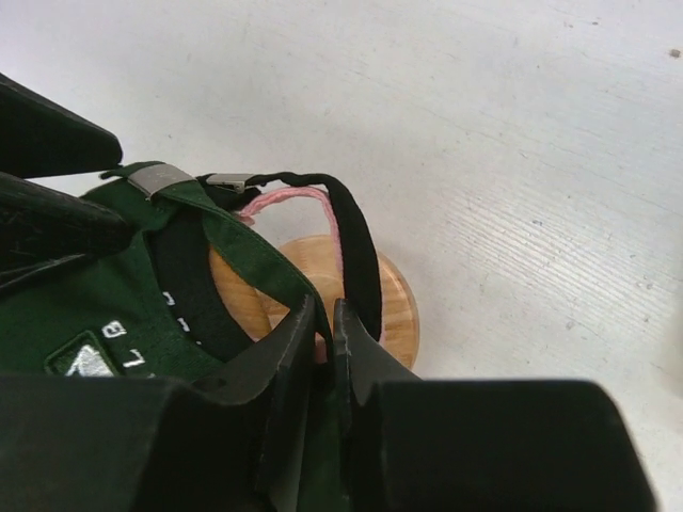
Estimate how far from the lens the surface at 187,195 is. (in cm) 15.2 centimeters.
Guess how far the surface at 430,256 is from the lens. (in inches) 13.0 inches.
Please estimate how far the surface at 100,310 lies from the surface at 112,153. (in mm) 73 millimeters.
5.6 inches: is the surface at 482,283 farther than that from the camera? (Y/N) Y.
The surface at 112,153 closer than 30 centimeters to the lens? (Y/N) Y.
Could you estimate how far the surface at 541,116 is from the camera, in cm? 30.5 centimeters.
